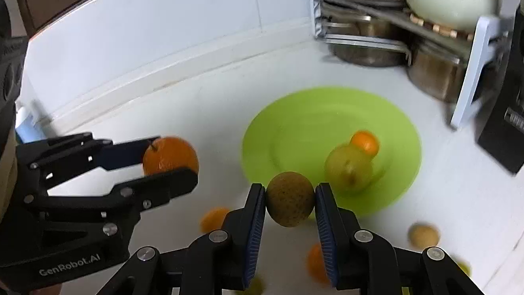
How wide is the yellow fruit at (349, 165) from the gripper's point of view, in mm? roughly 47 mm
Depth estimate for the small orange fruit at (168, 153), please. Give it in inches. roughly 5.5 in
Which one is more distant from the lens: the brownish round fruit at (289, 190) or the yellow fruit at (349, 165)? the yellow fruit
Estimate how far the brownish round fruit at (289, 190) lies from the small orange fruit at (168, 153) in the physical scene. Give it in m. roughly 0.083 m
